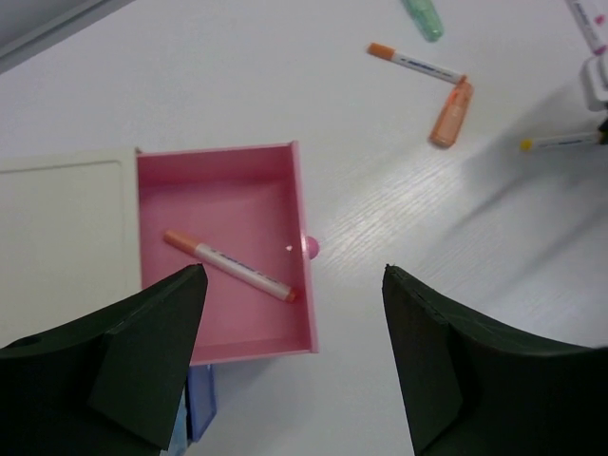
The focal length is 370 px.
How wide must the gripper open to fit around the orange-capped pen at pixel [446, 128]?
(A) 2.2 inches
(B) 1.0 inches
(B)
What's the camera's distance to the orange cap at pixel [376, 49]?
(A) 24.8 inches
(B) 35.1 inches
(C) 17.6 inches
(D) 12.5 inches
(C)
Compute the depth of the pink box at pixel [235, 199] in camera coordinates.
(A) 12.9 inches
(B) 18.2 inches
(A)
